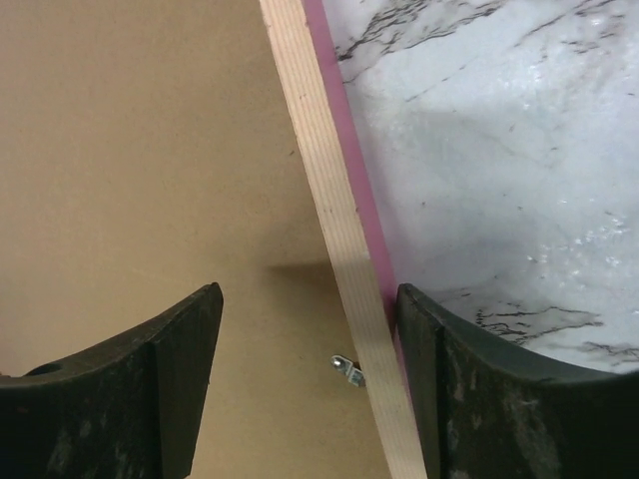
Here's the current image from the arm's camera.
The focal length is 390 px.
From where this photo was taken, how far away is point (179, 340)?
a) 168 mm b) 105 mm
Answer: b
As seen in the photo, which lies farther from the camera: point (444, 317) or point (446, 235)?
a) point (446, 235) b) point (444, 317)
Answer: a
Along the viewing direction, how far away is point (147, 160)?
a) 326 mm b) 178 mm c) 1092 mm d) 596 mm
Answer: b
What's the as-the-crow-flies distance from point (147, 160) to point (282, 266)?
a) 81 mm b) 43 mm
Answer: a
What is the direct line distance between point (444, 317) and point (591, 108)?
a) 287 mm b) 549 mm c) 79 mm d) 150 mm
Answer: c
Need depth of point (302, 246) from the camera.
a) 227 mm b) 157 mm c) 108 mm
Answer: b
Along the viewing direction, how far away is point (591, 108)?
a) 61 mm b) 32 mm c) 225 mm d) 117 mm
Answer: d
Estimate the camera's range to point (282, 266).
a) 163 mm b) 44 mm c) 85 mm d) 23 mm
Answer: a
